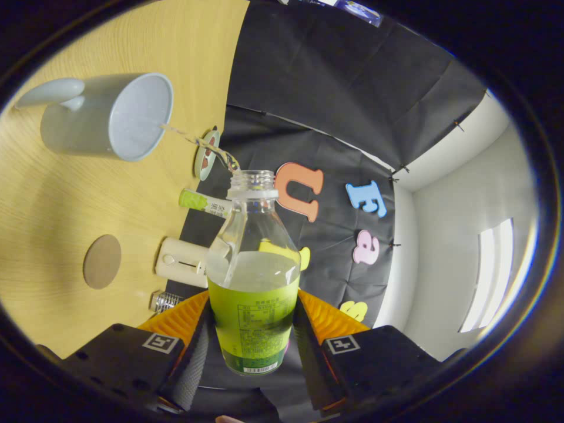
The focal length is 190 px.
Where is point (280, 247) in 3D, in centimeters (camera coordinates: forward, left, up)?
(10.8, 0.1, -2.4)

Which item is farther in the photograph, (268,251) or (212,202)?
(212,202)

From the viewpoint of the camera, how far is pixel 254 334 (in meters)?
0.097

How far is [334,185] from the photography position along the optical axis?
109.6 centimetres

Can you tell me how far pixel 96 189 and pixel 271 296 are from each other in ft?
0.922

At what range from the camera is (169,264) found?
44.0cm

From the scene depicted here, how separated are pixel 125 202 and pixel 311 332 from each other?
381 mm

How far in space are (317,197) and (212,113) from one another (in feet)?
2.327

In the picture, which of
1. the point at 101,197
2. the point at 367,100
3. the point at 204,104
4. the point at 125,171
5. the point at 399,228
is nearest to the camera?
the point at 101,197

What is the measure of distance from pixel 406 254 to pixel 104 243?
2050 millimetres

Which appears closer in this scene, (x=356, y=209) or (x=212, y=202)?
(x=212, y=202)

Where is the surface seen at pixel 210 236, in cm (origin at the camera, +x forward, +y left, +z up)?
(75.6, 30.3, -12.2)

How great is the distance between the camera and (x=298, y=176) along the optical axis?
1004 mm

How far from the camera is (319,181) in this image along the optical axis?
1056mm

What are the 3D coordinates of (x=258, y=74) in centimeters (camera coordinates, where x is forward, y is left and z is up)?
(74.4, 8.9, 84.4)

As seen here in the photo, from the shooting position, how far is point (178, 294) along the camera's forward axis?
2.110 ft

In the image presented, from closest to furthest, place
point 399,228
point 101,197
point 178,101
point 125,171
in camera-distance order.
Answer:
1. point 101,197
2. point 125,171
3. point 178,101
4. point 399,228

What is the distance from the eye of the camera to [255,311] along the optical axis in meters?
0.094

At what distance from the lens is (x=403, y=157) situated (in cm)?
125.5

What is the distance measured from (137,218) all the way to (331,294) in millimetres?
976

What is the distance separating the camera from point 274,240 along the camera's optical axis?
108mm

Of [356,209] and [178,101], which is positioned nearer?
[178,101]

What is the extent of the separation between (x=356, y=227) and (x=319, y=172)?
0.441 meters
